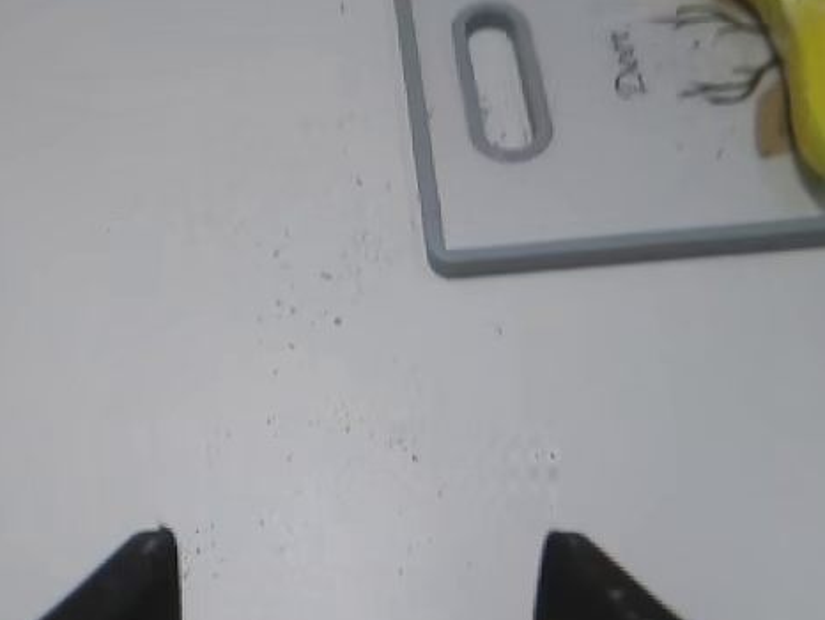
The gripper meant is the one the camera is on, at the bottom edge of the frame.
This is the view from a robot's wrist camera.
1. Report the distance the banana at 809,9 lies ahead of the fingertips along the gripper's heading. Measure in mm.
346 millimeters
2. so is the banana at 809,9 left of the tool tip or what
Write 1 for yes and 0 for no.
0
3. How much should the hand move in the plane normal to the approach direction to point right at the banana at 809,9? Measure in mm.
217 millimeters to the right, 85 millimeters up
